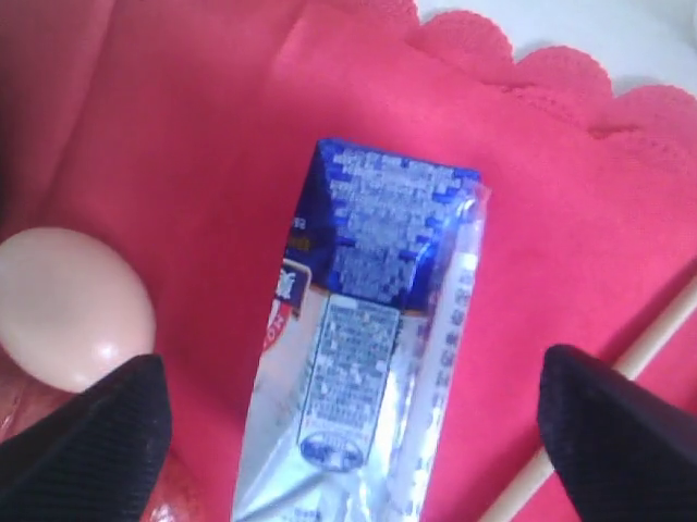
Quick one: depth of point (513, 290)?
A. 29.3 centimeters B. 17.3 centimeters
B
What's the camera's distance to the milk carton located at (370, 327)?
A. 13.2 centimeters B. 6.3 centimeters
A
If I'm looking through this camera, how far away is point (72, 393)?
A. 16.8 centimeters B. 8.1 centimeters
A
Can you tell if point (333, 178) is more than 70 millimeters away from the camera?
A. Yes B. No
A
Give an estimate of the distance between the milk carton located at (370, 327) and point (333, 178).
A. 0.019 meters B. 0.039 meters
B
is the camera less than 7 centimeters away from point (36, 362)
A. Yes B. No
B
